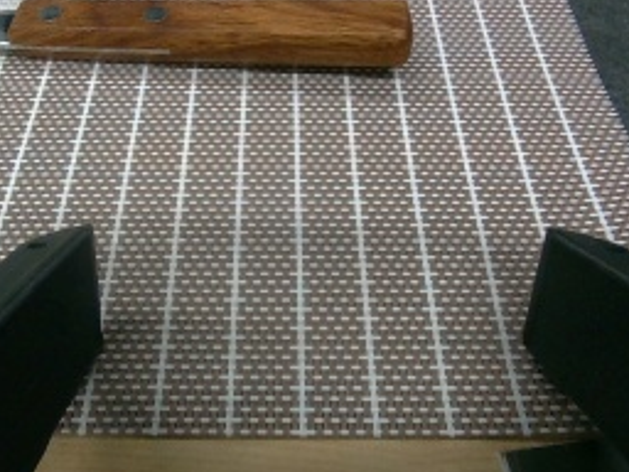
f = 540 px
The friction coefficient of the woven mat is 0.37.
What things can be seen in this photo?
wooden handle, woven striped mat, black gripper fingers, light wood surface
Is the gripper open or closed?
The gripper is open.
Compute the depth of pixel column 153, row 190 in camera coordinates. No need to be exact.
Around 0.11 meters.
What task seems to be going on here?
The gripper seems to be getting ready to pick up a utensil by its wooden handle, though the exact task isn't clear.
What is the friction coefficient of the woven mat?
The woven mat's friction coefficient is 0.37.
